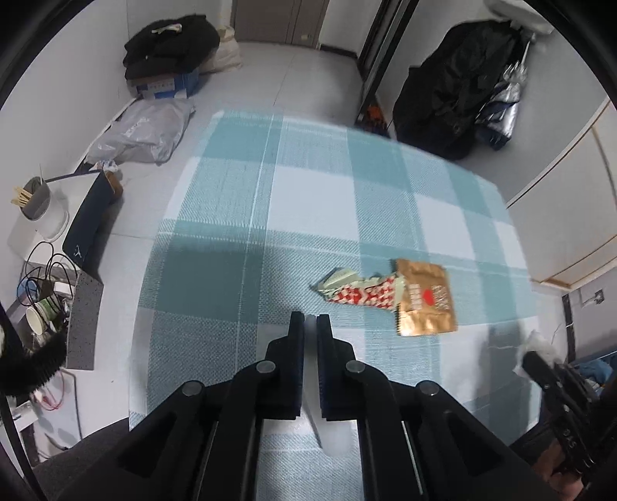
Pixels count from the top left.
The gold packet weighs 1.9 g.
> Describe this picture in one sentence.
A black gripper reaches over a table with a checked cloth, where a red-and-white checked wrapper lies beside a gold packet, with bags and dark clothing around the room.
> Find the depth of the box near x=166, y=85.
29.5 inches
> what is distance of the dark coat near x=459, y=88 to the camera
12.0 inches
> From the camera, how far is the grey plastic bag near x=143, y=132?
22.3 inches
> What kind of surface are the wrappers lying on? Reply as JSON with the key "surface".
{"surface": "table with a checked tablecloth"}
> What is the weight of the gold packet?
The gold packet weighs 1.9 g.
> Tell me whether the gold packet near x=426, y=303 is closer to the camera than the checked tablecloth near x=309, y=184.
yes
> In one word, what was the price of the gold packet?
Unknown
